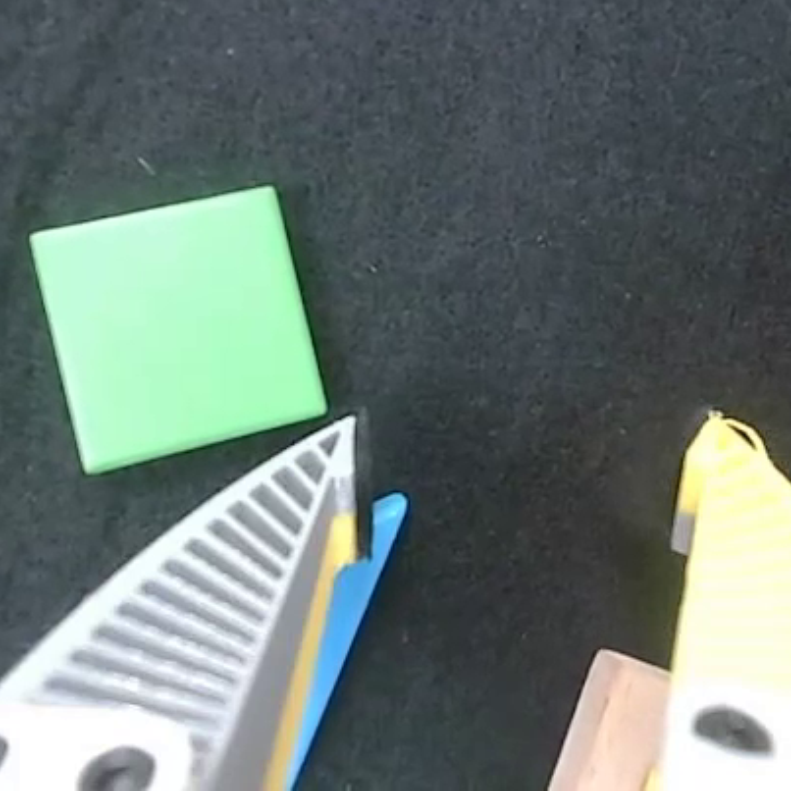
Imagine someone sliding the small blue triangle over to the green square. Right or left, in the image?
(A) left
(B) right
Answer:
A
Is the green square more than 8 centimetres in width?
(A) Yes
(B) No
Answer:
B
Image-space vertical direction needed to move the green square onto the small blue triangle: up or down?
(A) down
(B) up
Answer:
A
